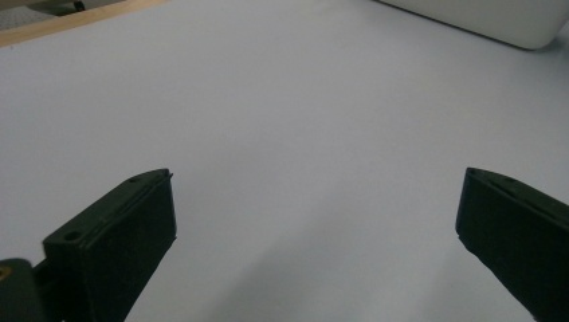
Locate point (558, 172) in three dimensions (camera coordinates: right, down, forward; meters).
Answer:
(0.183, 0.008, 0.192)

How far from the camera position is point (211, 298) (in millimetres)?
131

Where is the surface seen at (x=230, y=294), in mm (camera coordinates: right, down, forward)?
(-24, 61, 132)

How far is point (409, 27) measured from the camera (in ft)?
1.097

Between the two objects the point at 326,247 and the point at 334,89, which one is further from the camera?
the point at 334,89

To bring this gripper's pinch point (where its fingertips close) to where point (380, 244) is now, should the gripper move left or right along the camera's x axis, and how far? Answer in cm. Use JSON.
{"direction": "right", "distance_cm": 4.0}

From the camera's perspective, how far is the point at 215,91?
0.777 ft

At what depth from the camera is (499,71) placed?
277mm

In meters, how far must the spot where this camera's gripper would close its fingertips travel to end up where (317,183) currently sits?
0.067

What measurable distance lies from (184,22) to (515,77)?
342 mm

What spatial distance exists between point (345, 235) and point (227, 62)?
7.59 inches

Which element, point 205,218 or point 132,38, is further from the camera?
point 132,38

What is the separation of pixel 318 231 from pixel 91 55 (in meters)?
0.265

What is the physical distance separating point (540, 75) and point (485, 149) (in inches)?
5.66

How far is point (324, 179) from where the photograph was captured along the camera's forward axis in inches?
7.10

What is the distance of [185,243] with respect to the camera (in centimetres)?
14.8

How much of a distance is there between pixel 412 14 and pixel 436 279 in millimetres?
337

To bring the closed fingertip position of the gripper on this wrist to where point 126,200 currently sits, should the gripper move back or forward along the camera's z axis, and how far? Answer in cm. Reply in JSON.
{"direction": "back", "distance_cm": 4.2}

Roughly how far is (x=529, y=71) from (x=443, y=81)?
96 millimetres

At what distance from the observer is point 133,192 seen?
7.4 centimetres

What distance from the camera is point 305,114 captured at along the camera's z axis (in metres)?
0.222

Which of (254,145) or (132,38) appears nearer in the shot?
(254,145)

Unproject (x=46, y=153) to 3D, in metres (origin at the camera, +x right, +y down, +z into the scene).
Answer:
(-0.153, -0.004, 0.186)

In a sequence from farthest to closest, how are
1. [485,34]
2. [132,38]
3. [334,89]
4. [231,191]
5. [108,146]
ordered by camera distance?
[485,34]
[132,38]
[334,89]
[108,146]
[231,191]

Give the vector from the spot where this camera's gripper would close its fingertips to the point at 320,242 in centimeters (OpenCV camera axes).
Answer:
(0.9, 3.6, 4.0)

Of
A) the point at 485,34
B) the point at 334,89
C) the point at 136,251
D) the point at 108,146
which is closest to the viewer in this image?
the point at 136,251

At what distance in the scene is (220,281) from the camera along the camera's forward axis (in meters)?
0.136
